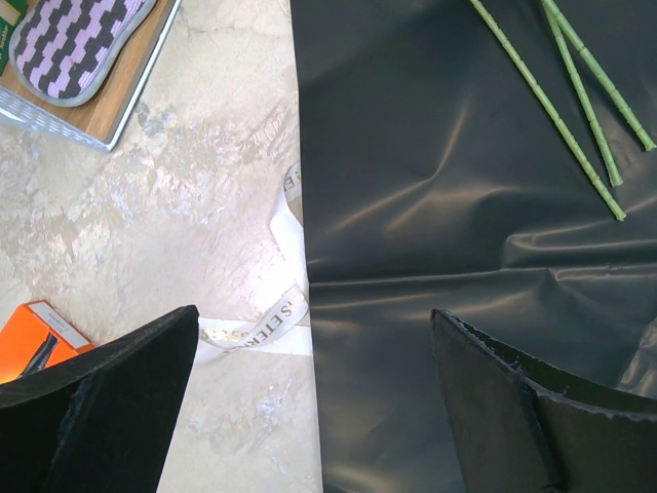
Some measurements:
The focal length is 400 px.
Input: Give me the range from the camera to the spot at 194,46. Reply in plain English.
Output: Close to 13.4 in.
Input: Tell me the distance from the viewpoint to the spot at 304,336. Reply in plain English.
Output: The depth is 13.4 in.
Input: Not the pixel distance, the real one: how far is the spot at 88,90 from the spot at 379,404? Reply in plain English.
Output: Approximately 13.9 in.
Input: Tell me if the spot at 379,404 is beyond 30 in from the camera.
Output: No
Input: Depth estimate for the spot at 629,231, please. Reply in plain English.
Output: That's 11.8 in.
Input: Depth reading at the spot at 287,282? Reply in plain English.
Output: About 13.4 in.
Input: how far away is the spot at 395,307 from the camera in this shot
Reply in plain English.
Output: Looks like 12.9 in.
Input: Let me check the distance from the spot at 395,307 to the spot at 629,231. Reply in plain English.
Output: I'd say 7.3 in.
